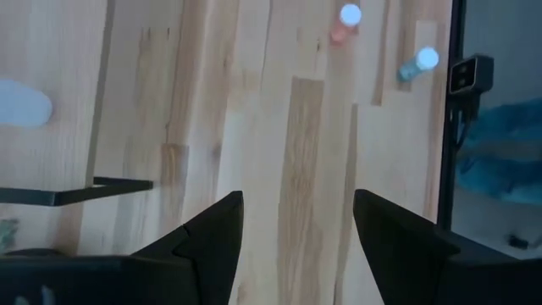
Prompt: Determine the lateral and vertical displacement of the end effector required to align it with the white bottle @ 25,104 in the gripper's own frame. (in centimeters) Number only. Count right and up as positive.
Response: (-19.5, 2.2)

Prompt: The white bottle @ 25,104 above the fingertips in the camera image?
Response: yes

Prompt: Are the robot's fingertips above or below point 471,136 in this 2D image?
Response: below

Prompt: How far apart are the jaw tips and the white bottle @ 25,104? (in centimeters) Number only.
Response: 22.3

